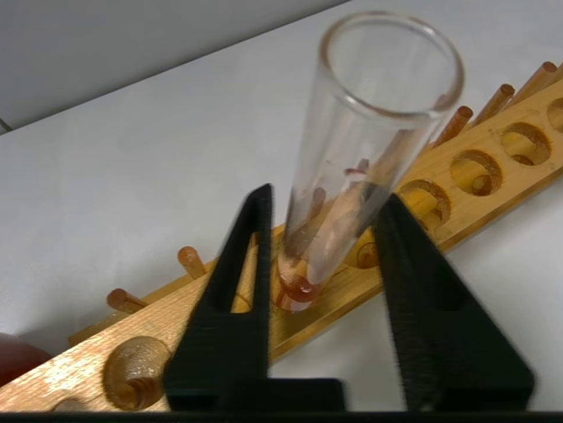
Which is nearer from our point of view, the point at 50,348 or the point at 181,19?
the point at 50,348

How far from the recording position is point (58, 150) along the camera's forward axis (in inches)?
10.36

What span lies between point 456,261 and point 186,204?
175 millimetres

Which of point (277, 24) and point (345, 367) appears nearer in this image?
point (345, 367)

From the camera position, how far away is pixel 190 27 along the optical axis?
274 mm

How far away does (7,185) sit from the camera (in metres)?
0.251

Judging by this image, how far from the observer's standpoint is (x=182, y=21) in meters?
0.267

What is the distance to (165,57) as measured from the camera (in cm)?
28.6

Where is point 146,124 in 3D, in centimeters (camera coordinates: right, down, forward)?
(-9.7, -6.2, 27.3)

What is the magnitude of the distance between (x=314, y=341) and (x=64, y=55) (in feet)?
0.779

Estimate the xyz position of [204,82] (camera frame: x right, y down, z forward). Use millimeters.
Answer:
(-59, -98, 289)

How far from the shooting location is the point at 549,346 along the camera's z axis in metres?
0.212

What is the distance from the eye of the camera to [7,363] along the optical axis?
0.502ft

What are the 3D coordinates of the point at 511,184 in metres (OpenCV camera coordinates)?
(0.097, -0.012, 0.157)

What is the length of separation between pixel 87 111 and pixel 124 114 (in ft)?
0.089

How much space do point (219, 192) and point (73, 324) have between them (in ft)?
0.373

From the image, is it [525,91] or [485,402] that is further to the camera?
[525,91]

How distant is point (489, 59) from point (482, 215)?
0.217 m

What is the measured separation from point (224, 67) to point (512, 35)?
0.246m

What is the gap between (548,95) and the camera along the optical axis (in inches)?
6.88

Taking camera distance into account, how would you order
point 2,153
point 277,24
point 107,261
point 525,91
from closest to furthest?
1. point 525,91
2. point 107,261
3. point 2,153
4. point 277,24

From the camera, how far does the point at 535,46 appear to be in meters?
0.311

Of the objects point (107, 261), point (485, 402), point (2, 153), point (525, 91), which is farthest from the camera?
point (2, 153)
